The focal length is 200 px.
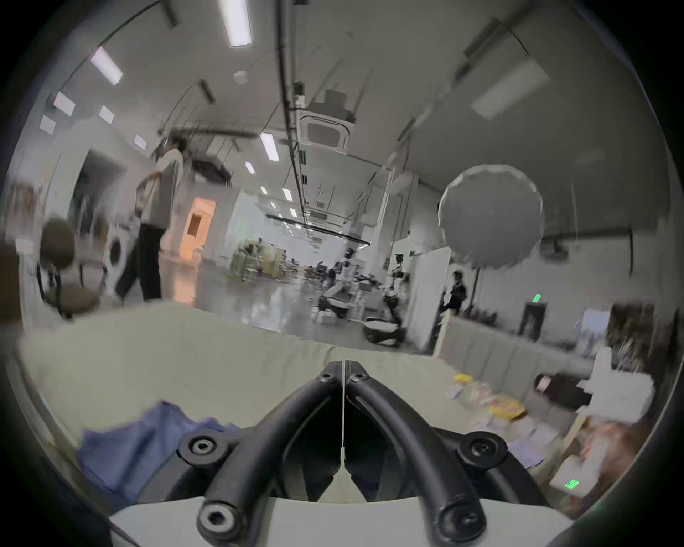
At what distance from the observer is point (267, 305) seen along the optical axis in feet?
12.96

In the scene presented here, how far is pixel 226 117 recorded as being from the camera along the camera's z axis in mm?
4856

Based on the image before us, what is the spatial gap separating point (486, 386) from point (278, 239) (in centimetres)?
748.3

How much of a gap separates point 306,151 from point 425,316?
6.93 m

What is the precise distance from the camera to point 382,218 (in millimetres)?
6440

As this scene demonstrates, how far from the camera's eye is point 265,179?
6.96 m

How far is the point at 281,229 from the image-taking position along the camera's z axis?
732.8 centimetres

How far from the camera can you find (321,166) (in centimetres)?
731.4

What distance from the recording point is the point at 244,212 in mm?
6751

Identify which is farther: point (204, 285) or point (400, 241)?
point (400, 241)

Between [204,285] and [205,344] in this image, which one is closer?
[205,344]

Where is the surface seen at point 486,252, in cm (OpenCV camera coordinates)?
(111.5, -16.8, 130.7)

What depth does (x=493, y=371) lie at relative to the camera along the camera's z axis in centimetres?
84.3

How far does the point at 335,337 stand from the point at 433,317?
61.79 inches

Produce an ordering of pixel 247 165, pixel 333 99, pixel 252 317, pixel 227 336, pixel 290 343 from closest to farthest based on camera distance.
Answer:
1. pixel 227 336
2. pixel 290 343
3. pixel 252 317
4. pixel 333 99
5. pixel 247 165

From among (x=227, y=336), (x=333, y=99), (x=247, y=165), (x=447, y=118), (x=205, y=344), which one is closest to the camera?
(x=205, y=344)

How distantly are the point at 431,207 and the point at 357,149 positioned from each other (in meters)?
3.60

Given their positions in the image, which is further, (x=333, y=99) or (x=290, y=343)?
(x=333, y=99)

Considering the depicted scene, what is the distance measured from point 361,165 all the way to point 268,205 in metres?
3.78

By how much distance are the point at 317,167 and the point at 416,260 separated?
579.4 centimetres

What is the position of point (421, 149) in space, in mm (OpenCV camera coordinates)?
(2362, -3737, 5048)

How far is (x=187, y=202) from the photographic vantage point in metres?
5.72

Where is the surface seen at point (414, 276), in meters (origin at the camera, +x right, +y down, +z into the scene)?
(1.537, 0.053, 4.173)
